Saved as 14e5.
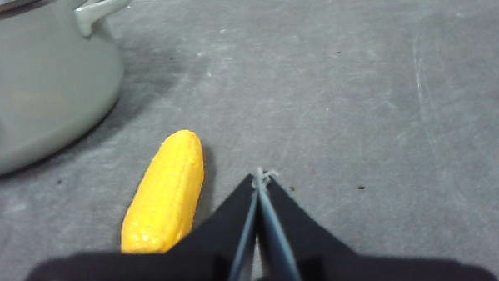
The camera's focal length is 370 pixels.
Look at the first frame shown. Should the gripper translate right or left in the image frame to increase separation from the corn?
right
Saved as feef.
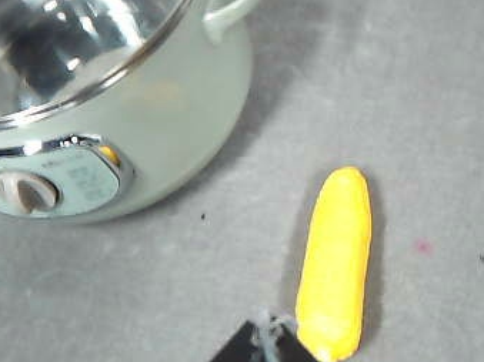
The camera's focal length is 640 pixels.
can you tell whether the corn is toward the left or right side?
right
